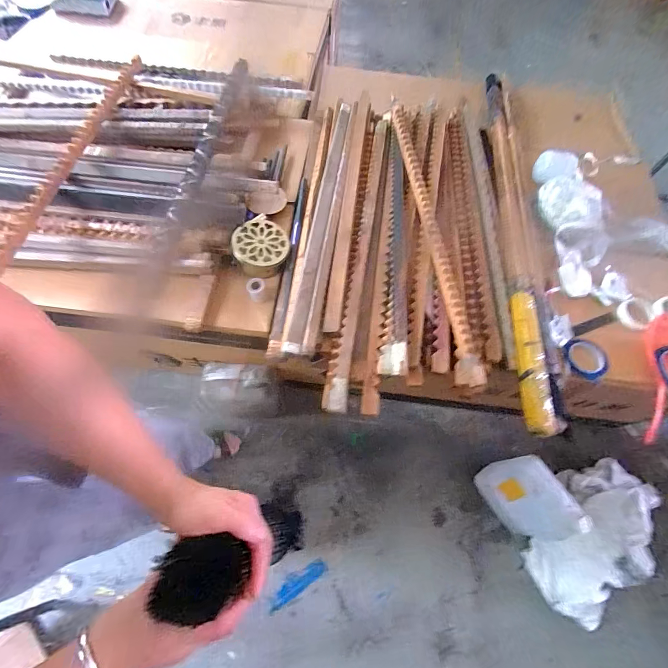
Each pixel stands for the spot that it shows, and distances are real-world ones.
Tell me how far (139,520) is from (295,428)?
1.691 feet

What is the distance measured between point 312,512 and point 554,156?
52.86 inches

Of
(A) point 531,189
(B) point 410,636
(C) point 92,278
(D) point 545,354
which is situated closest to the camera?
(D) point 545,354

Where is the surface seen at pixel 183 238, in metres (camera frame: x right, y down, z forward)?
(-0.382, -0.243, 0.850)

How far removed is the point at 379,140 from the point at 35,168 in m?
0.966

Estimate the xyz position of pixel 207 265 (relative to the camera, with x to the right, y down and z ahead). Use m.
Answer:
(-0.324, -0.177, 0.858)

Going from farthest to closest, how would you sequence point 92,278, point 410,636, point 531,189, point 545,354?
1. point 531,189
2. point 410,636
3. point 92,278
4. point 545,354

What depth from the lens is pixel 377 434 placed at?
3.816ft

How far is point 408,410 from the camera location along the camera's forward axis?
1.188 m

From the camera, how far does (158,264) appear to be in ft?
2.781

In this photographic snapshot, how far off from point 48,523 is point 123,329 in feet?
1.606

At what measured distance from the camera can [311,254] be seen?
0.862m

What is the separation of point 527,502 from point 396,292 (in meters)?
0.674

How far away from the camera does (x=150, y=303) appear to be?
826 millimetres

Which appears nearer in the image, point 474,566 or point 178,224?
point 178,224

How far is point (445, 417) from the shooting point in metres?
1.178

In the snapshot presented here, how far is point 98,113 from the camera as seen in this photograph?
1.015 meters

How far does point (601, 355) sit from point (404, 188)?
65.6 cm

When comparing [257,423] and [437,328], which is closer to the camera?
[437,328]

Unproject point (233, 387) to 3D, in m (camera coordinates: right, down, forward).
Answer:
(-0.284, 0.152, 0.941)

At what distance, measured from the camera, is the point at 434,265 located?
30.93 inches

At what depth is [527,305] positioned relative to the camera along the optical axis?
0.802m

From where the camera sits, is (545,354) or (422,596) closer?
(545,354)
